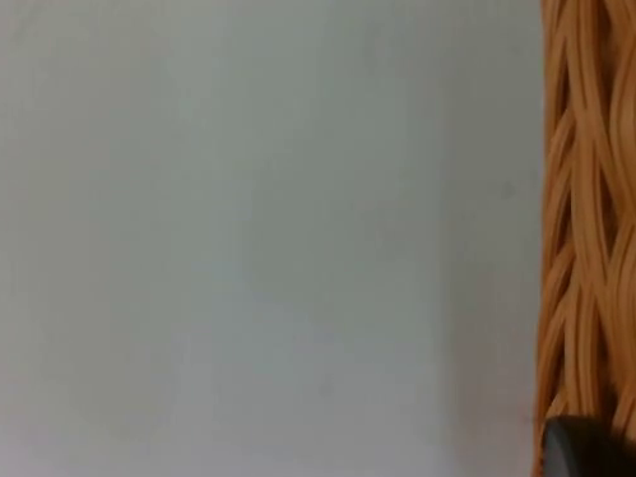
Checking: how far is the spot at (x=391, y=161) from my camera right now? Roughly is fine. 304 mm
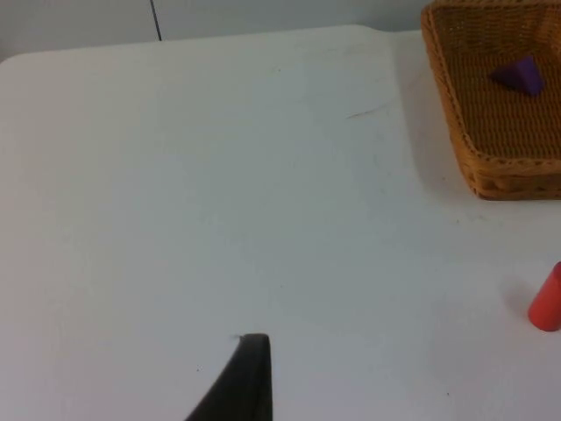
Checking: how far is the spot at (x=284, y=247) from my camera right now? Roughly is fine. 503 mm
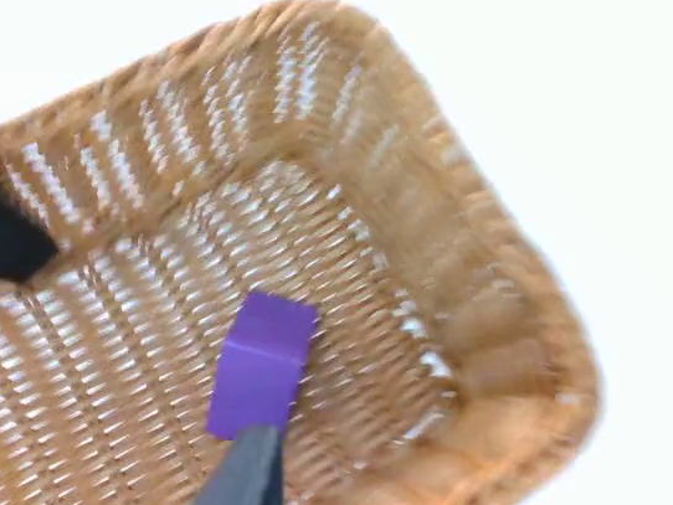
Checking: how far is the spot at (x=591, y=42) from my camera right now? Roughly is fine. 509 mm
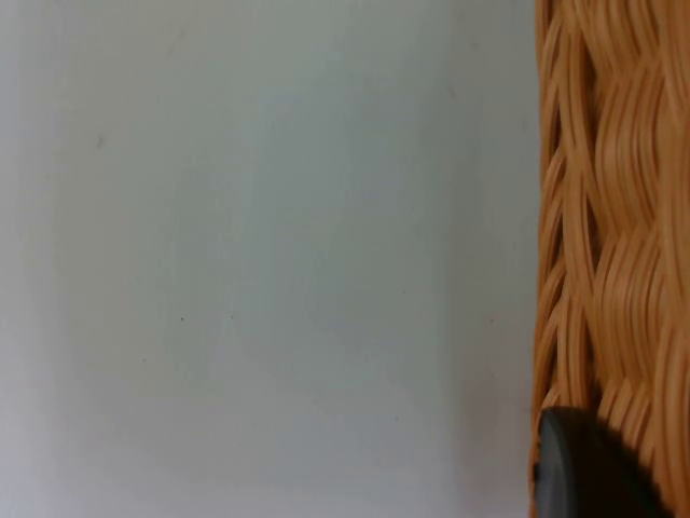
Checking: how far is the spot at (x=72, y=200) from my camera right now? Roughly is fine. 237 mm
